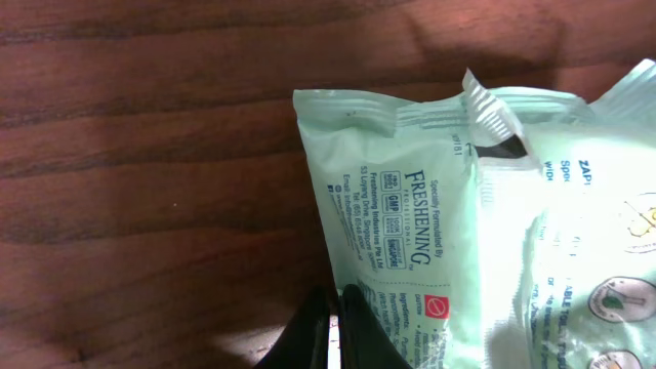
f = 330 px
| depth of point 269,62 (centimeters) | 8.4 |
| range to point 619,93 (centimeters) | 10.1 |
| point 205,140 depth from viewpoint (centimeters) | 8.4 |
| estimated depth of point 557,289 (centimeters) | 8.0 |
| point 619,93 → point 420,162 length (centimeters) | 7.6 |
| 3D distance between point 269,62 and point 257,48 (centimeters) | 0.4 |
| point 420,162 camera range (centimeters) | 7.6 |
